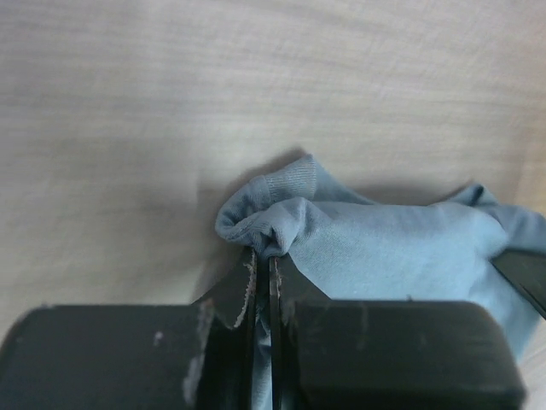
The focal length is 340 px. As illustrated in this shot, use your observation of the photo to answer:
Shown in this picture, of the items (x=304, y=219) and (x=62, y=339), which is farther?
(x=304, y=219)

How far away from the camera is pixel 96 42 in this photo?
0.108 meters

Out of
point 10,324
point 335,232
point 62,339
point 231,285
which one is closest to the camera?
point 62,339

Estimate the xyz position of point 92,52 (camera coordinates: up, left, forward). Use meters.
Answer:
(0.050, 0.059, 0.108)

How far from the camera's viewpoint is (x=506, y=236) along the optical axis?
215 millimetres

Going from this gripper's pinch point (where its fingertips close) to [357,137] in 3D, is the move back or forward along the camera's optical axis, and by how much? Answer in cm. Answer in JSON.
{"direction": "forward", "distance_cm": 2.2}

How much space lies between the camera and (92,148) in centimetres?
11.5

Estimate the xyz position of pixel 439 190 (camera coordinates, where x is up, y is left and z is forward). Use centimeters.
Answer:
(1.1, -10.7, 21.5)

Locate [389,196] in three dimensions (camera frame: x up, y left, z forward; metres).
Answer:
(0.006, -0.067, 0.194)

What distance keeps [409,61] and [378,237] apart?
95 millimetres

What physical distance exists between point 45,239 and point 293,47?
0.397 ft

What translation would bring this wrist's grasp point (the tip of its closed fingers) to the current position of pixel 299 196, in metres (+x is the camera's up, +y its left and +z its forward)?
(0.023, -0.015, 0.005)

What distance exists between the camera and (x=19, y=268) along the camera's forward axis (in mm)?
112

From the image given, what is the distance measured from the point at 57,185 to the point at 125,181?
2.2 centimetres

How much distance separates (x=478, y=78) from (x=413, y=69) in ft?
0.200

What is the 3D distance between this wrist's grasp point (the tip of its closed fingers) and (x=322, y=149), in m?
0.055

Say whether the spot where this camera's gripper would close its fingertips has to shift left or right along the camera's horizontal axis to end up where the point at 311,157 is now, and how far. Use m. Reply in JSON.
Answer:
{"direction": "right", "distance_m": 0.021}

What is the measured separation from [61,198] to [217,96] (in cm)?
6.7

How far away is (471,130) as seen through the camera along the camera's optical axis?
0.217 metres

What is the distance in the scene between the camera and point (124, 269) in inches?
5.10

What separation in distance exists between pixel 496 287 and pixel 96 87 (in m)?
0.259

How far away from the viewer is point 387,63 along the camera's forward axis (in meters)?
0.170

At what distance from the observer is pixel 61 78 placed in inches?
4.16

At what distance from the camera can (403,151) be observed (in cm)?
19.0

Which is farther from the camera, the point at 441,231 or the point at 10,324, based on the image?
the point at 441,231

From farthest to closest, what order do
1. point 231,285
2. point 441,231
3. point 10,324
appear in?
point 441,231, point 10,324, point 231,285

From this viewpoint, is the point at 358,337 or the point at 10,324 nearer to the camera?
the point at 358,337
